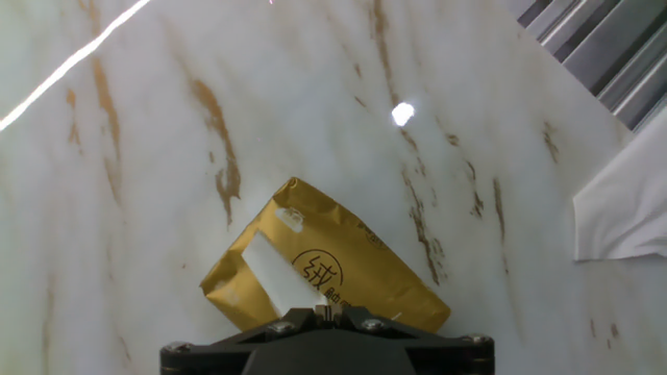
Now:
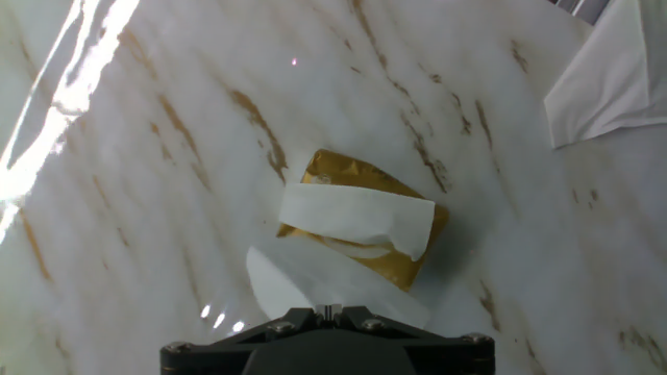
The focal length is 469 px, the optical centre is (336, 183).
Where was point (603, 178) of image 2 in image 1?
[626, 312]
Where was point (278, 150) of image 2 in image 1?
[234, 172]
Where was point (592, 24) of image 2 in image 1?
[631, 129]
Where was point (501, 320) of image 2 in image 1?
out of view
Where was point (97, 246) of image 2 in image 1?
out of view
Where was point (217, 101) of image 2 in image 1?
[170, 87]
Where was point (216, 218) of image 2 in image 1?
[112, 242]
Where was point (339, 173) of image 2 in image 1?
[315, 214]
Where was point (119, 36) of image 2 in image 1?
out of view
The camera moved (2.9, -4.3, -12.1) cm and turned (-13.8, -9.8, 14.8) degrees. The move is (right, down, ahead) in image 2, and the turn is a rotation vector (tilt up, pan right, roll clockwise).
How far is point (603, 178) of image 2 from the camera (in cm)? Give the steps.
Match in image 1: (626, 312)
Lens distortion: small
Without the rotation = (626, 312) rotated by (13.8, 9.8, -14.8) degrees = (756, 109)
Parallax in x = 756 - 603 = 153 px
Pixels from centre = 756 - 336 = 420 px
Depth = (focal length * move right - pixels from centre * move ahead) / parallax = (469 * 2.9 - 420 * (-12.1)) / 153 = (1360.1 - (-5082)) / 153 = 6442.1 / 153 = 42.1 cm
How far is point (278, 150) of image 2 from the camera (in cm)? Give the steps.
Match in image 1: (234, 172)
Lens distortion: small
Without the rotation = (234, 172) rotated by (13.8, 9.8, -14.8) degrees = (299, 75)
Parallax in y = 75 - 150 = -75 px
Pixels from centre = 75 - 183 = -108 px
Depth = (focal length * move down - pixels from centre * move ahead) / parallax = (469 * (-4.3) - (-108) * (-12.1)) / (-75) = (-2016.7 - 1306.8) / (-75) = -3323.5 / (-75) = 44.3 cm
